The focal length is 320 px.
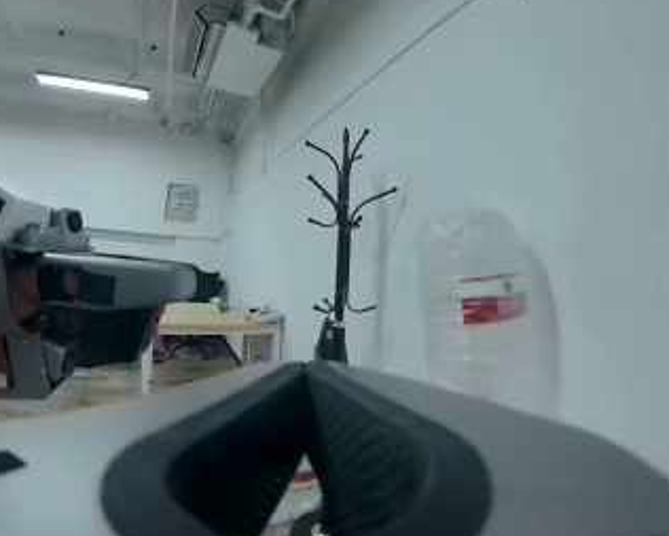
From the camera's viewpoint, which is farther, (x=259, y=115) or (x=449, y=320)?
(x=259, y=115)

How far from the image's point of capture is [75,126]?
11.205 ft

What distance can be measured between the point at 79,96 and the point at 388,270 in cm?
466.4

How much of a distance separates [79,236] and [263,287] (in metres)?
2.686

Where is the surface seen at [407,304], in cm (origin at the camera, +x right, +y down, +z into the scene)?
(28.9, 14.5, 127.7)

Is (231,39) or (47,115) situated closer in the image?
(231,39)

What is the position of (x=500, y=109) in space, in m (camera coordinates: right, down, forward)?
(0.553, -0.490, 0.898)

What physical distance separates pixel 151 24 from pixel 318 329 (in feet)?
11.294

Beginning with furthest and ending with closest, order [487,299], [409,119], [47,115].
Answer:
[47,115] > [409,119] > [487,299]

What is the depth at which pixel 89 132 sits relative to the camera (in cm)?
353.6

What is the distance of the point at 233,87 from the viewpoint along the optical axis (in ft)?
9.197

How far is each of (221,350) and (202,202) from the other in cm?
213.8

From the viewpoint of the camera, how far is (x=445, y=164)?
3.644 ft

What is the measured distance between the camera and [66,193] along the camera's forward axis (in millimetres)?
3471

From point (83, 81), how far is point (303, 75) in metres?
2.360

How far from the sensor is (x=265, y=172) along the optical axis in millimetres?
2992

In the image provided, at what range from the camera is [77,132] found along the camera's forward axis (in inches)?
135.64

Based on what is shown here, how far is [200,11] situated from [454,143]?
228.7 centimetres

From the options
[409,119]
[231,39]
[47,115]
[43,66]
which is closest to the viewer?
[409,119]

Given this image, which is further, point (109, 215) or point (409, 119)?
point (109, 215)

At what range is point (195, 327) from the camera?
209.4cm

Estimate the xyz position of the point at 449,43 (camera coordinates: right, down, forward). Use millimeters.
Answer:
(483, -862, 1038)

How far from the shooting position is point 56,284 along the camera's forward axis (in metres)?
0.164
